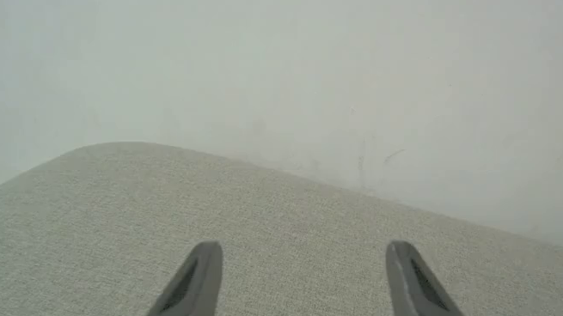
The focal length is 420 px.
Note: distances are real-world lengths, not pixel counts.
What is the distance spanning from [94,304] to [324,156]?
352 millimetres

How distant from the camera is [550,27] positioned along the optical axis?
403mm

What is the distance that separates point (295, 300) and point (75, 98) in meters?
0.510

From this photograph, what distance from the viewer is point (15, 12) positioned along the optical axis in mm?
596

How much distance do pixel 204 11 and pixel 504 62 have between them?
0.339 meters

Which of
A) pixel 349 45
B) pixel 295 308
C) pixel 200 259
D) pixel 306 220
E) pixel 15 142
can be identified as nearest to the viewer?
pixel 200 259

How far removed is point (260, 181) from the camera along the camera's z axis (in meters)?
0.401

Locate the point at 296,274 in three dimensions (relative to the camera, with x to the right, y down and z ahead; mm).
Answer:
(9, 77, 272)

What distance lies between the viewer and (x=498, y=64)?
1.416 feet

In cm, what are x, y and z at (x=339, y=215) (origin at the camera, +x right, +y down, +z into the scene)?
(4.9, 4.9, 35.3)

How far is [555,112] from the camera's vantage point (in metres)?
0.430

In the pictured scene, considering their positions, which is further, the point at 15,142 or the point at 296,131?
the point at 15,142

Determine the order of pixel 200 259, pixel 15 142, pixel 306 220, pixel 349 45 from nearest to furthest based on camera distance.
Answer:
pixel 200 259
pixel 306 220
pixel 349 45
pixel 15 142

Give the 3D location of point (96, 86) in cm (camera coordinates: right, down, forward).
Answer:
(-25.1, -9.6, 60.7)

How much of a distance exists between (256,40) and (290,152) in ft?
0.470

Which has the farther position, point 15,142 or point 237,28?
point 15,142

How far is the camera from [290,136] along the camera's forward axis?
0.547m

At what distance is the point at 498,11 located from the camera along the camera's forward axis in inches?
16.27

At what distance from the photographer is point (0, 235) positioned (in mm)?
297

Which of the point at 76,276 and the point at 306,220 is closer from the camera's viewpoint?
the point at 76,276

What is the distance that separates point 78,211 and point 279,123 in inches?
10.86

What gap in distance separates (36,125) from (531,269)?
2.246ft

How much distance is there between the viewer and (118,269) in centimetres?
26.6
